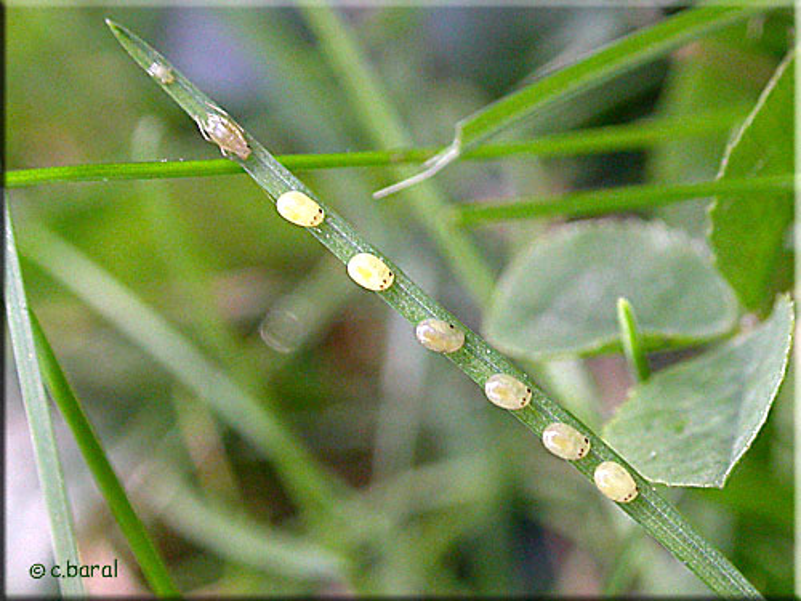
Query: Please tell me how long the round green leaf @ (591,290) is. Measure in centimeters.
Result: 1.1 cm
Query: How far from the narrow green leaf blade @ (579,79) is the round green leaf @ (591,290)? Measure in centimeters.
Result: 1.0 cm
